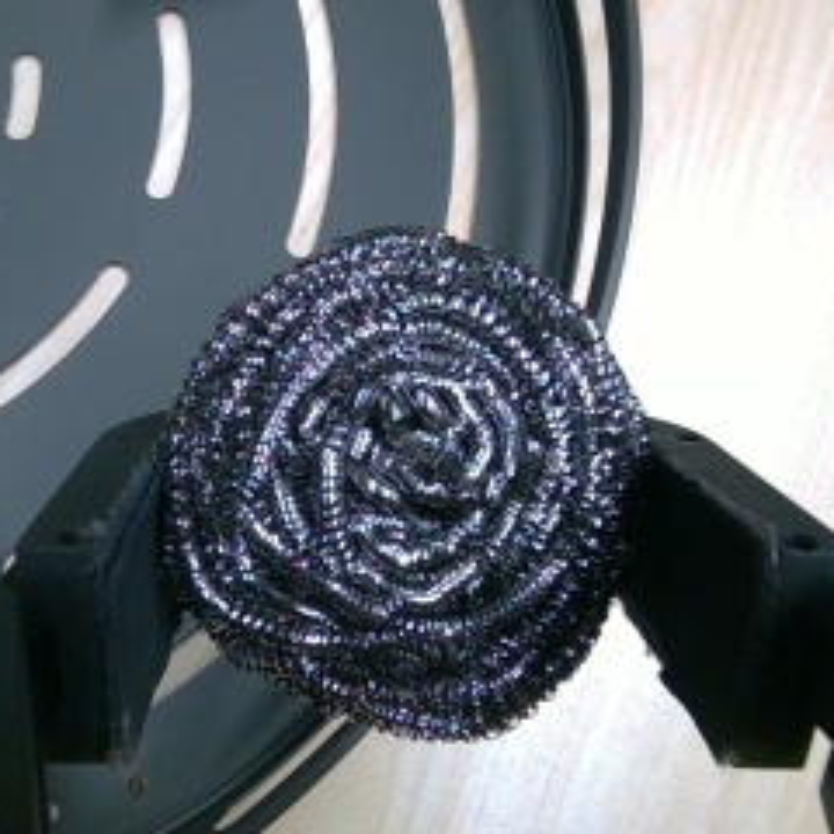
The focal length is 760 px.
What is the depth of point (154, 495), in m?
0.09
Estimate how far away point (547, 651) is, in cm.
8.2
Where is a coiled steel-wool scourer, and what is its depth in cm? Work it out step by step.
Pixel: (404, 443)
Edge pixels: (316, 702), (490, 255)
Size in pixels = sqrt((490 - 316)**2 + (702 - 255)**2) = 480 px
Real size ~ 5.3 cm
Depth = focal length * real size / size in pixels = 760 * 5.3 / 480 = 8.4 cm
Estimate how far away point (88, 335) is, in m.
0.19
